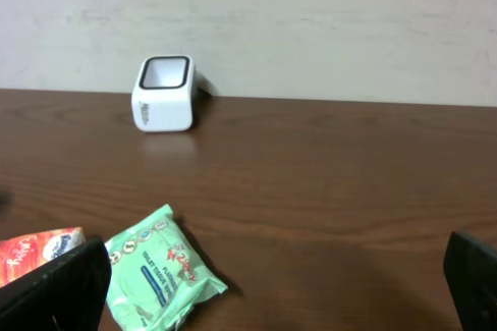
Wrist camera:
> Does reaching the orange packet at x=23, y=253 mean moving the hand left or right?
Left, judging by the image.
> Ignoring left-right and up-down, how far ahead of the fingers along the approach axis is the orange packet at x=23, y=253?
Close to 13.7 centimeters.
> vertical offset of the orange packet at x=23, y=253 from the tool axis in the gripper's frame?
It's 12.2 centimeters down in the gripper's frame.
